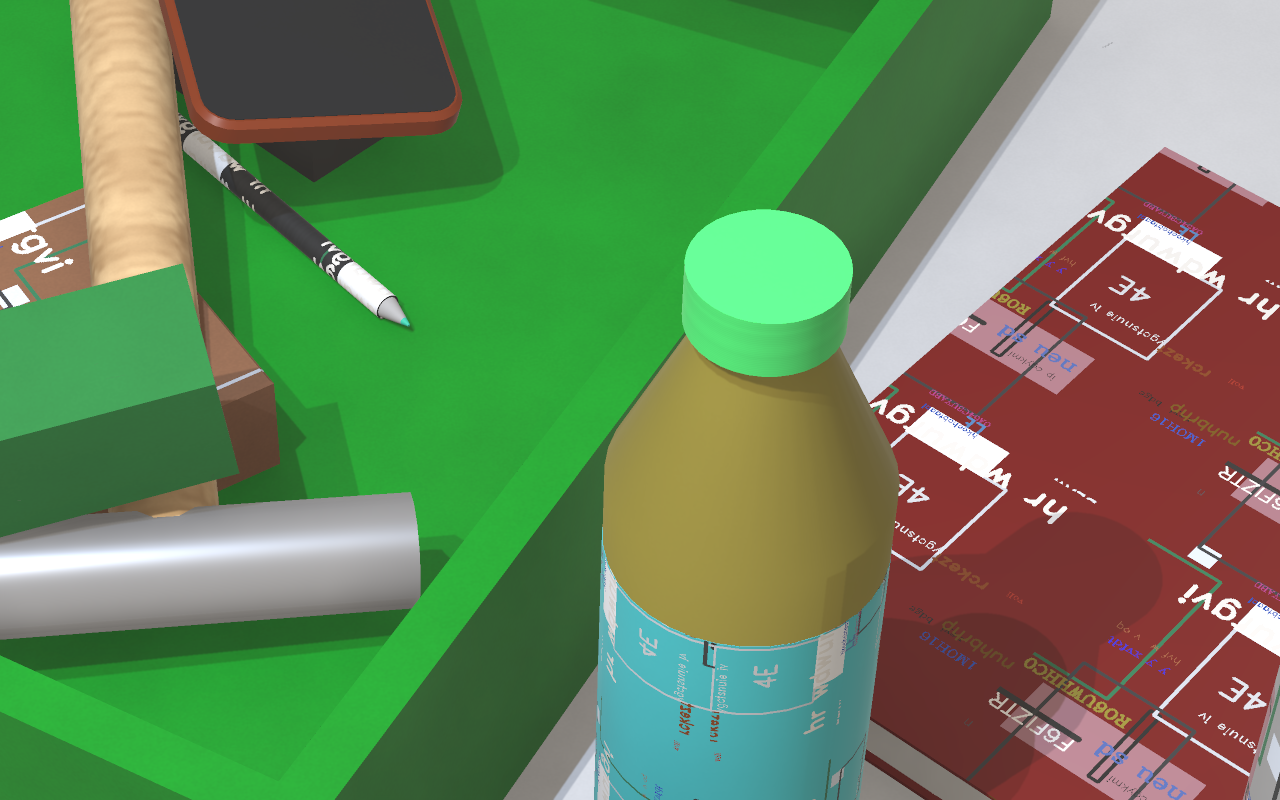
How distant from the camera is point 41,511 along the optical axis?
666 millimetres

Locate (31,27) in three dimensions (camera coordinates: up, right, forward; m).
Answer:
(0.105, -0.171, 0.864)

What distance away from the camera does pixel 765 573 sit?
0.563 metres

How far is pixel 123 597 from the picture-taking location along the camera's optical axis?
67.5cm

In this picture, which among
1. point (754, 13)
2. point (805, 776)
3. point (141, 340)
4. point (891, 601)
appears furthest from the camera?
point (754, 13)

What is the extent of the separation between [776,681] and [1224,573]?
0.560ft

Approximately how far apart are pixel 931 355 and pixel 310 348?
156 millimetres

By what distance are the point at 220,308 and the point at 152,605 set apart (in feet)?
0.420

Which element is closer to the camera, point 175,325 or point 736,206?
point 175,325

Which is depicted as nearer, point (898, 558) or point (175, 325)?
point (175, 325)

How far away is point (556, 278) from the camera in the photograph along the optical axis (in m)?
0.797

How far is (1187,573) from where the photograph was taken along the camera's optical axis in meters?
0.714

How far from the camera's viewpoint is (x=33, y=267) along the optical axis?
0.752m

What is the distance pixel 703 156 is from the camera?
833 mm

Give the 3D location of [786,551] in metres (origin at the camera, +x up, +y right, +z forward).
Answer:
(-0.028, 0.027, 0.562)

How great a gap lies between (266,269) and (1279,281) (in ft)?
0.856

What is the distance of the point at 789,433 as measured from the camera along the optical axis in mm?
554
